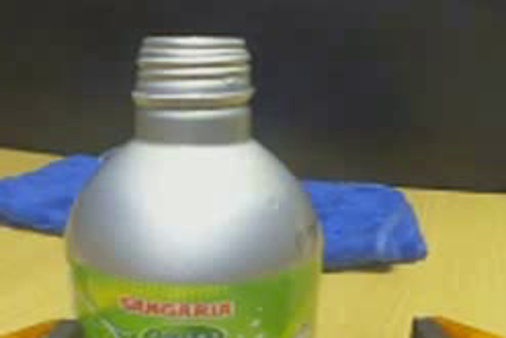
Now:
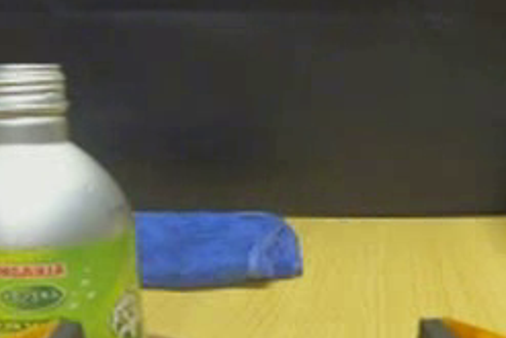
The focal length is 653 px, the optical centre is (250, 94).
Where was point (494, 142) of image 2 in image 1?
out of view
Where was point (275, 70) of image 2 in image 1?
[406, 35]
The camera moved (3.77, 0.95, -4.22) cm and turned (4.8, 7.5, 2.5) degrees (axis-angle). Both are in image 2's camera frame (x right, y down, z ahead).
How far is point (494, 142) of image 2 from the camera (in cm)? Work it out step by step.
In image 1: out of view, so can't triangulate
Depth ≈ 59.3 cm
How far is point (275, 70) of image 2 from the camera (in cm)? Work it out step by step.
In image 1: (406, 35)
Lens distortion: too large to triangulate
Depth ≈ 61.6 cm
